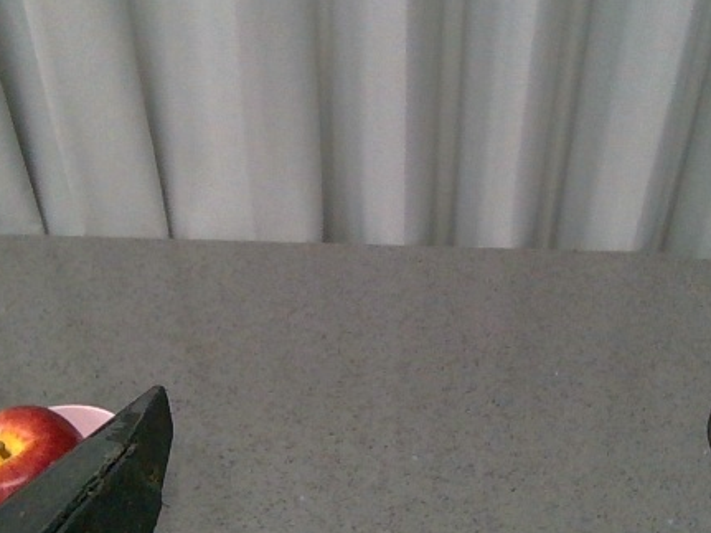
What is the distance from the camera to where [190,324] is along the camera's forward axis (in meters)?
0.608

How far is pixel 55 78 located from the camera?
631mm

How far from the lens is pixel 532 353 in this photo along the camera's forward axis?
22.17 inches

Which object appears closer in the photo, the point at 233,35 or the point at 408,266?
the point at 233,35

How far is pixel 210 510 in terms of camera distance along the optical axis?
43.3 cm

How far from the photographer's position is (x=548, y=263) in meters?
0.697

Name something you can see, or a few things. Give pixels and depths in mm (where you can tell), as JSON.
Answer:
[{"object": "bowl", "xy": [86, 421]}, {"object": "apple", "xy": [4, 457], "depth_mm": 360}]

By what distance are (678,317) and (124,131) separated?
1.882ft

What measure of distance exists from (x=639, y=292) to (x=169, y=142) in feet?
1.663

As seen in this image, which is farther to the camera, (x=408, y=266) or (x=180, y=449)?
(x=408, y=266)

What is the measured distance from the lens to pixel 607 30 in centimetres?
62.9

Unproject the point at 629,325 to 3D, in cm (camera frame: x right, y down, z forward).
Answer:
(25.1, 5.5, 59.5)

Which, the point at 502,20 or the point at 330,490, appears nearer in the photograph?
the point at 330,490

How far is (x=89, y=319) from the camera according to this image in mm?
619

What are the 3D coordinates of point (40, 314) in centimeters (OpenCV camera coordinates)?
(-29.7, 4.5, 62.6)

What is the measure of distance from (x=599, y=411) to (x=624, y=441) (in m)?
0.032

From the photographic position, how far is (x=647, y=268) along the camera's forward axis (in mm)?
684

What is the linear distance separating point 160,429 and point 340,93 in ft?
1.995
